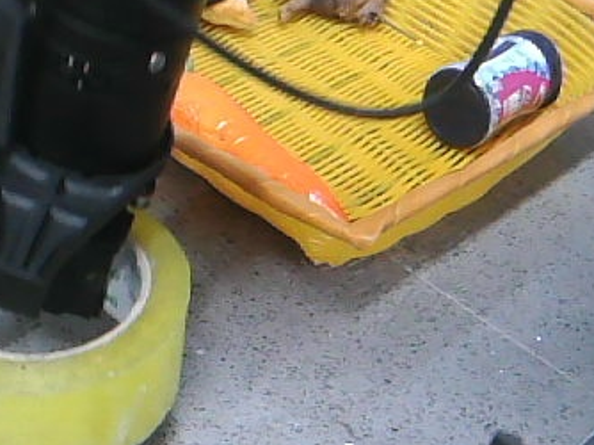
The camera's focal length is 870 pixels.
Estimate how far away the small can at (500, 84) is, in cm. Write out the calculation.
Physical span ~ 8.7 cm
Edges: (429, 122), (558, 54)
Span in pixels = sqrt((558 - 429)**2 + (122 - 54)**2) = 146 px
Depth = focal length * physical span / span in pixels = 870 * 8.7 / 146 = 51.8 cm
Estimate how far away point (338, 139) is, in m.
0.519
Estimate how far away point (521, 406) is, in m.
0.395
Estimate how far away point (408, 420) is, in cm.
38.5
